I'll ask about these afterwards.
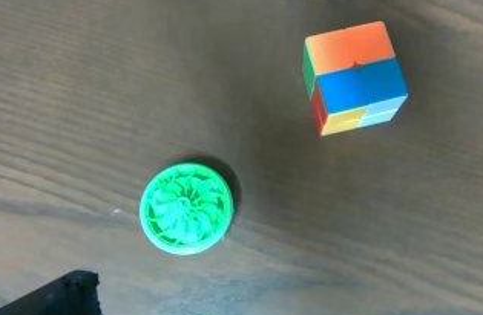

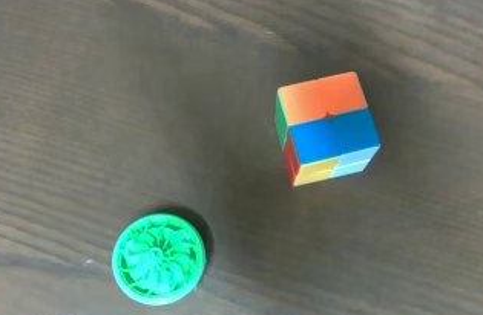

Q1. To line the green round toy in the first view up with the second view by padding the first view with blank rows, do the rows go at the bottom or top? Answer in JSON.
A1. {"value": "top"}

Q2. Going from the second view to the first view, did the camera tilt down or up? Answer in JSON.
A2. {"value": "down"}

